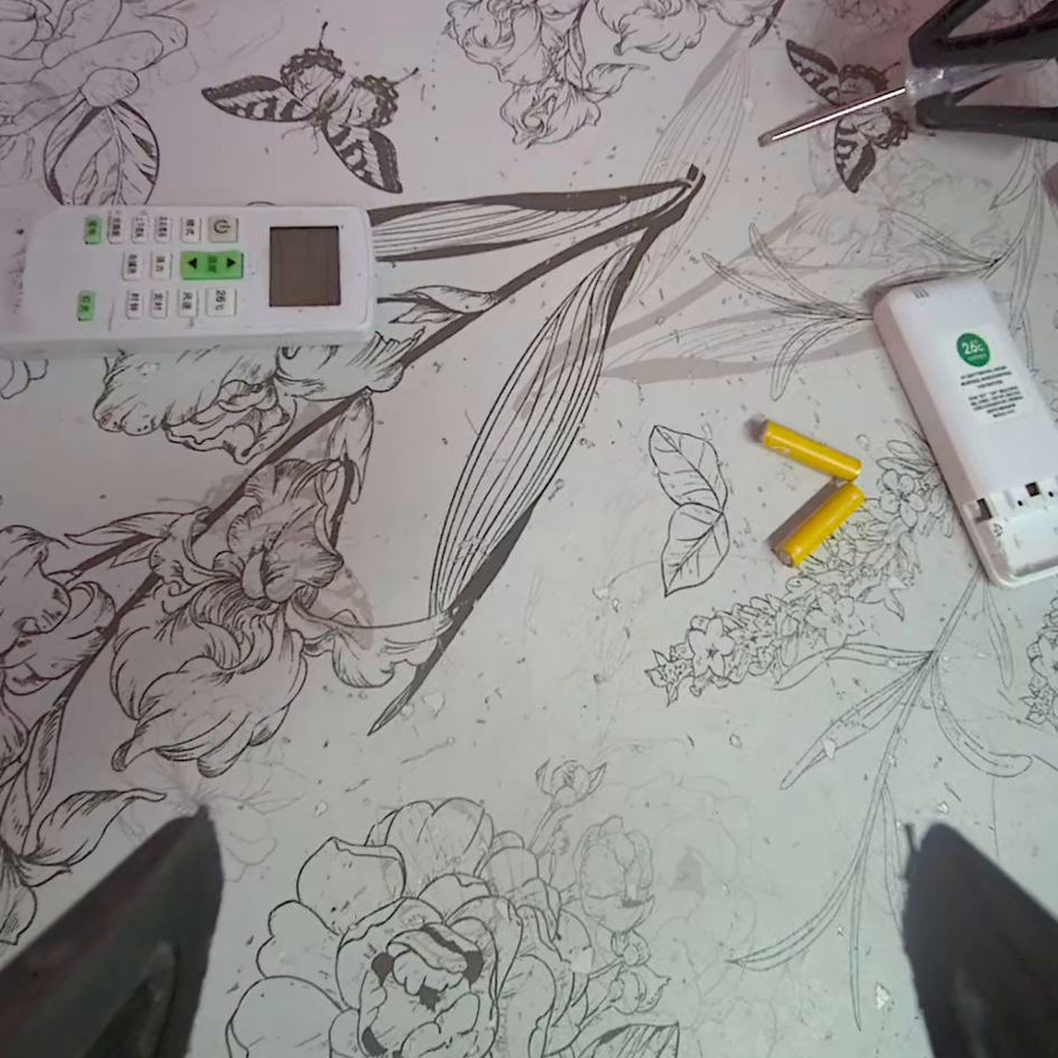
Prompt: Is the white remote control too wide to fit between gripper fingers opened all the way to 4 cm?
[A] Yes
[B] No
Response: A

Prompt: Which way does the white remote control need to move, left or right, to be horizontally centred in the photo?
[A] left
[B] right
Response: A

